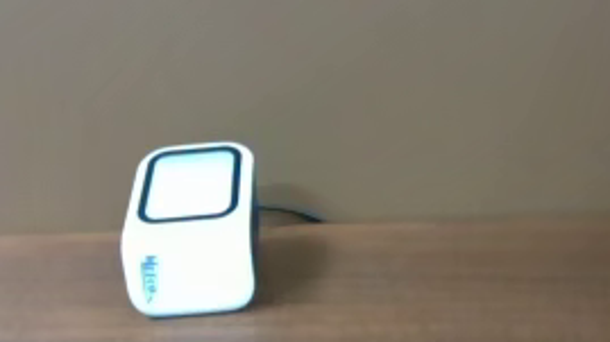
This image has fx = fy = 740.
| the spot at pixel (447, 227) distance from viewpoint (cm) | 60.9 |
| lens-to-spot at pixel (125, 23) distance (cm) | 61.2 |
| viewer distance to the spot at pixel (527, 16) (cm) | 55.8 |
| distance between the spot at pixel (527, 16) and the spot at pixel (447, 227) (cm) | 17.8 |
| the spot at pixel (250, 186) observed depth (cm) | 54.3 |
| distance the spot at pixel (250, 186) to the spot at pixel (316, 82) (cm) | 11.4 |
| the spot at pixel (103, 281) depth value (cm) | 58.4 |
